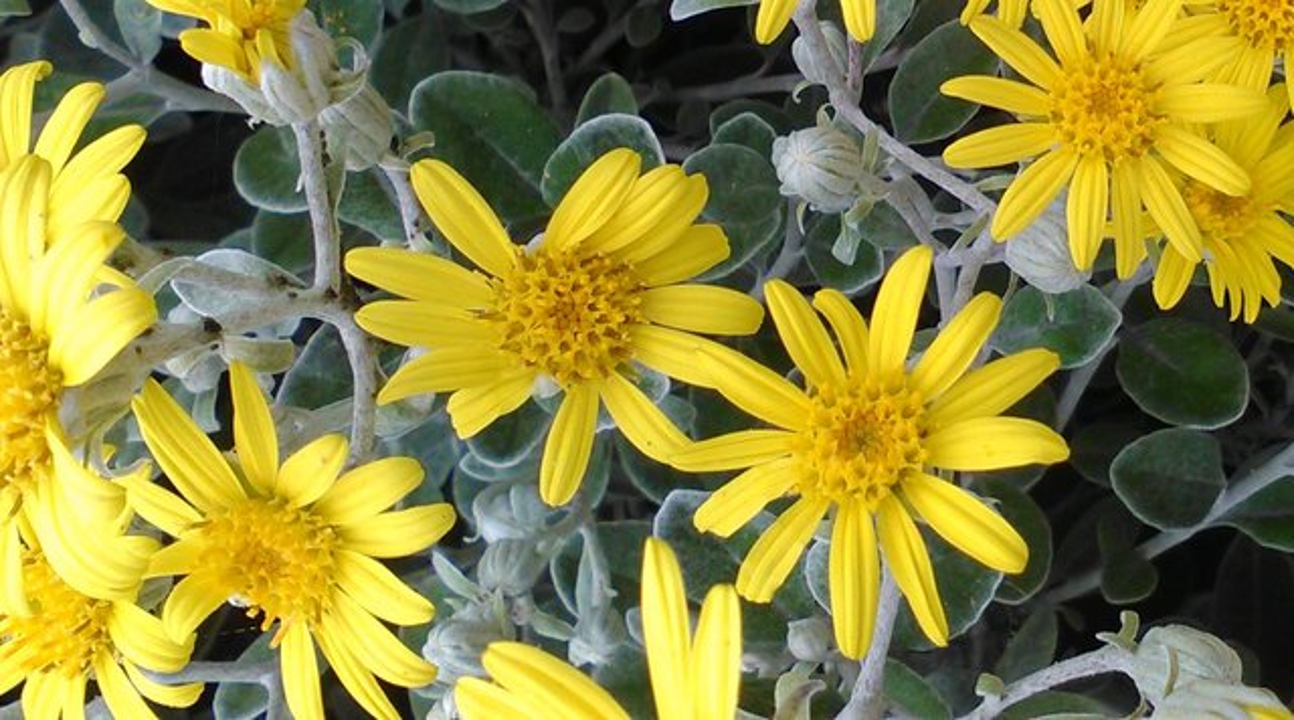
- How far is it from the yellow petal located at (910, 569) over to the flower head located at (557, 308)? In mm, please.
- About 34mm.
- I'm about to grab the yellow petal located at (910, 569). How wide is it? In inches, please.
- About 0.1in.
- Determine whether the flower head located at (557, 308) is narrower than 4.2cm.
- Yes.
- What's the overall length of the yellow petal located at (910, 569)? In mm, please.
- About 12mm.
